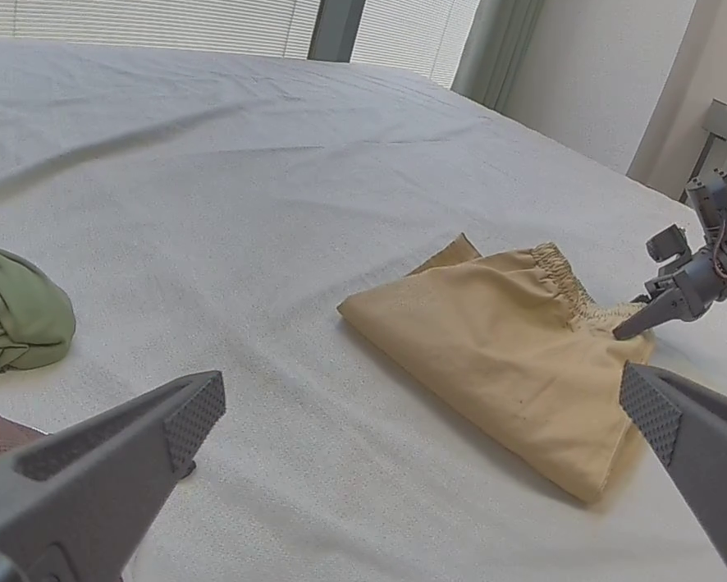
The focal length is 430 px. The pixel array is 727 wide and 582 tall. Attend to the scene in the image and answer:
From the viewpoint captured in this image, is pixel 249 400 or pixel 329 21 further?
pixel 329 21

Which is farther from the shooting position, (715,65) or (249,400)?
(715,65)

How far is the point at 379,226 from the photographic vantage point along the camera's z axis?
1.715 ft

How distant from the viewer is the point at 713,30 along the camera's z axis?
1.612 metres

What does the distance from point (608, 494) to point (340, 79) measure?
1168mm

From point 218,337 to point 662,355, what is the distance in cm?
46.3

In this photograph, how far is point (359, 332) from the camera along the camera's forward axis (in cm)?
37.7

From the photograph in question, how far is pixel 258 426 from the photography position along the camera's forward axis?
28.8 cm

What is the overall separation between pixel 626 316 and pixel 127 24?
1.344m

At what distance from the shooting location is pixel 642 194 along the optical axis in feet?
3.139

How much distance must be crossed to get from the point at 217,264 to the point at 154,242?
2.56 inches

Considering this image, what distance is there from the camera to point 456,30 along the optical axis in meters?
1.696

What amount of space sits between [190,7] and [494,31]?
1337 mm

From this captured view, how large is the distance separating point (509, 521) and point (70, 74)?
922 millimetres

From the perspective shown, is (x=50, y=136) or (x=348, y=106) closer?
(x=50, y=136)

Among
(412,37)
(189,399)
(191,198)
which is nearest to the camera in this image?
(189,399)

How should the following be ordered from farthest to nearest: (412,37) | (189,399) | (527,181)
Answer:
(412,37)
(527,181)
(189,399)

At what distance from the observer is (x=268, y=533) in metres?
0.237

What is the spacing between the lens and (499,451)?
0.312m

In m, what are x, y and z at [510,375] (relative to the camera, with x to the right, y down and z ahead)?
(0.109, 0.068, 0.319)

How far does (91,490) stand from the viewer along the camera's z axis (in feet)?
0.205

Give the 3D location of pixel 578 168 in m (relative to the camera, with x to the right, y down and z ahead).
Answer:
(0.569, -0.302, 1.004)

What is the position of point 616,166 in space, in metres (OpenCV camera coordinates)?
(1.233, -0.551, 1.784)
